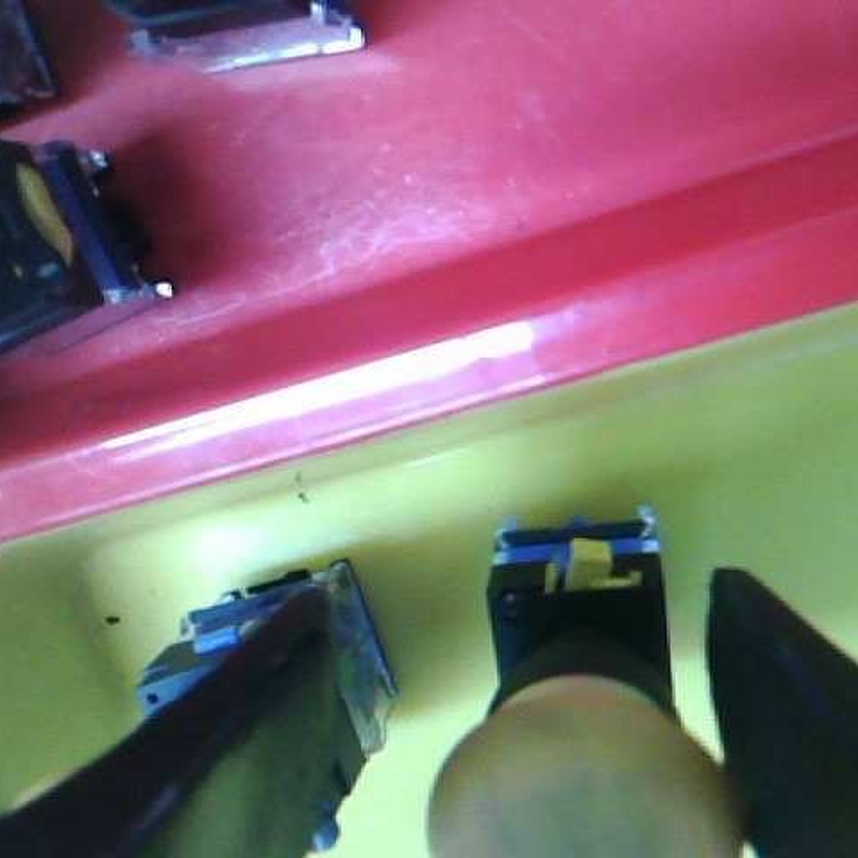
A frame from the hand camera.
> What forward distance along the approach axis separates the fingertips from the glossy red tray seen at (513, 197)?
6.8 centimeters
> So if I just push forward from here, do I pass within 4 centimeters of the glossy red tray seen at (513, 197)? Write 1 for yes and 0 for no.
0
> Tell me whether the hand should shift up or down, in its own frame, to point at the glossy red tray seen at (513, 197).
up
